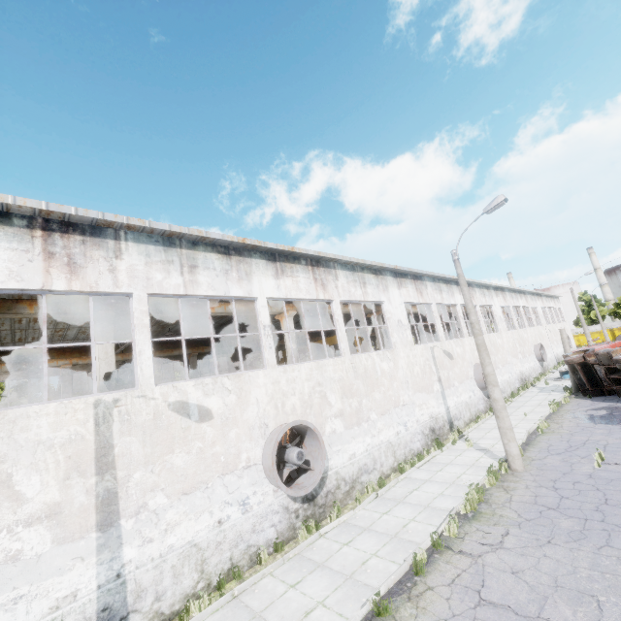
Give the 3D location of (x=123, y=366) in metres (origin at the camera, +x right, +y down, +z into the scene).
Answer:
(-14.39, 4.30, 23.92)

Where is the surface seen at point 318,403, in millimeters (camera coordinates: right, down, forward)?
(318, 3567, 11953)

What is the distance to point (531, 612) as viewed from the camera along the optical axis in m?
5.70

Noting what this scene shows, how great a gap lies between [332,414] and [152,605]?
7316 millimetres

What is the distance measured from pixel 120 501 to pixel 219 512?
8.54 ft

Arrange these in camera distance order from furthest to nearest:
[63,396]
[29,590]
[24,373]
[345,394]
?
1. [24,373]
2. [63,396]
3. [345,394]
4. [29,590]

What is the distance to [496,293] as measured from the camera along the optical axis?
102ft

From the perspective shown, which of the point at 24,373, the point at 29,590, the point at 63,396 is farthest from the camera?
the point at 24,373

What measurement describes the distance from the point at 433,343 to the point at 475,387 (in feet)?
18.8

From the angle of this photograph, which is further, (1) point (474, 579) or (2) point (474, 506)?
(2) point (474, 506)

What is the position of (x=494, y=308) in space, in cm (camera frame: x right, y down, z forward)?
(1735, -23, 2930)

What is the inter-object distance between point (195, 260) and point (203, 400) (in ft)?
14.5

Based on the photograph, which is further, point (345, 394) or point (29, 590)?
point (345, 394)

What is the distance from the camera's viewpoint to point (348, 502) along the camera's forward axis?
11633 millimetres

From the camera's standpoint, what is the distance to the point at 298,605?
6.92 m

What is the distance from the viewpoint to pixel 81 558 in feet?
21.4

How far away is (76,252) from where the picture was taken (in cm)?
796

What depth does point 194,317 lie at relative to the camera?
2128 cm

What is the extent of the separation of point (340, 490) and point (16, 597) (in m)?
8.81

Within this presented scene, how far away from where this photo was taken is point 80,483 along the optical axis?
22.4ft

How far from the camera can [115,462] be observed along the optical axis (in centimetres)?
735

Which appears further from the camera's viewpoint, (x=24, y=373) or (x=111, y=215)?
(x=24, y=373)

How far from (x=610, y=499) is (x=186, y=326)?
915 inches
